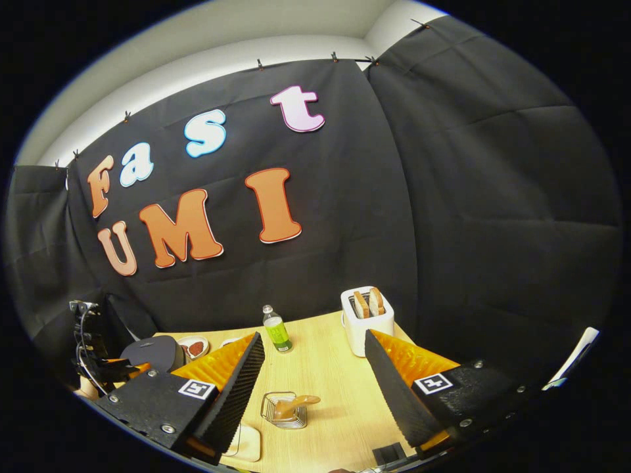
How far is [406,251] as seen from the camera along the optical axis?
2.773 feet

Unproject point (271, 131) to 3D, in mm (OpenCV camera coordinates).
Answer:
(-170, -473, 728)

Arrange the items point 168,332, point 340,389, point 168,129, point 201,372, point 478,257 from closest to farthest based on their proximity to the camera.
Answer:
point 201,372 < point 340,389 < point 478,257 < point 168,129 < point 168,332

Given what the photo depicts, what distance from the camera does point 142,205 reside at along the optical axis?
70.5 centimetres

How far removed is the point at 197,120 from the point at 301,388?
1.16 metres

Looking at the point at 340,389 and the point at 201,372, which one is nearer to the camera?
the point at 201,372

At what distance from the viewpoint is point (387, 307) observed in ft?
1.60

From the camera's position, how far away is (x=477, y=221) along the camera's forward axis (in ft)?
1.74

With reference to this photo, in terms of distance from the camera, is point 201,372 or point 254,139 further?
point 254,139

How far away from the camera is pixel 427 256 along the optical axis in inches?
30.87

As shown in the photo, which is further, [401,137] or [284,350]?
[401,137]

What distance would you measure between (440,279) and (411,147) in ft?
2.03

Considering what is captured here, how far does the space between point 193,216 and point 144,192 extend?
0.31 m

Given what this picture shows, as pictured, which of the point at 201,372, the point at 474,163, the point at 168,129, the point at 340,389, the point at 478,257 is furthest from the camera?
the point at 168,129

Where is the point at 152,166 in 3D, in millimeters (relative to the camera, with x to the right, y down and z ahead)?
(-720, -362, 680)

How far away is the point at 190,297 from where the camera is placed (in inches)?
31.61

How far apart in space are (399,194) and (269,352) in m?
0.84

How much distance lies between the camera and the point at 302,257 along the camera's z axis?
81.5 centimetres

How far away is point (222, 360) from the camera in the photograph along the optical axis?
0.311 feet

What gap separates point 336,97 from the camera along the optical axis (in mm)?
726

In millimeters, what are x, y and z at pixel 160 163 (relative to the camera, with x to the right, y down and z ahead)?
(-677, -372, 684)

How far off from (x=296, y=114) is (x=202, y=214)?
1.961 ft

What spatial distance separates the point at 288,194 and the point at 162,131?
0.71m
